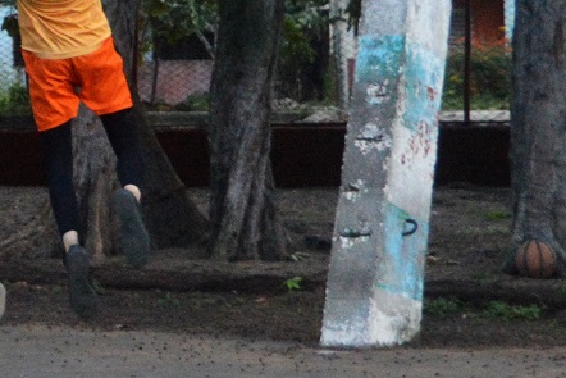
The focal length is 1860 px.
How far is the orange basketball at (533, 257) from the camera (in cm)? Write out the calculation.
Opposite edges: (513, 261), (558, 261)
True span ≈ 28.7 cm
Apparent span = 558 − 513 = 45 px
Distance = focal length × true span / apparent span = 1860 × 28.7 / 45 = 1186.3 cm
